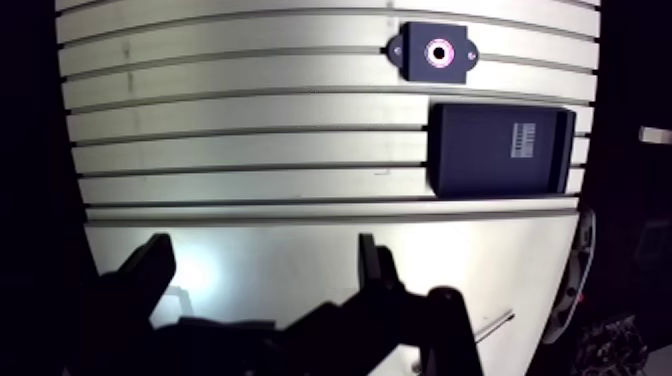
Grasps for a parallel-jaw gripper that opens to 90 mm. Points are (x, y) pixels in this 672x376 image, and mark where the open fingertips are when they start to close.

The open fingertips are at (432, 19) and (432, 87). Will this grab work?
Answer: Yes

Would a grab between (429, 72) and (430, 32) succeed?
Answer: No

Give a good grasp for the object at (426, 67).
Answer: [[425, 17], [425, 87]]

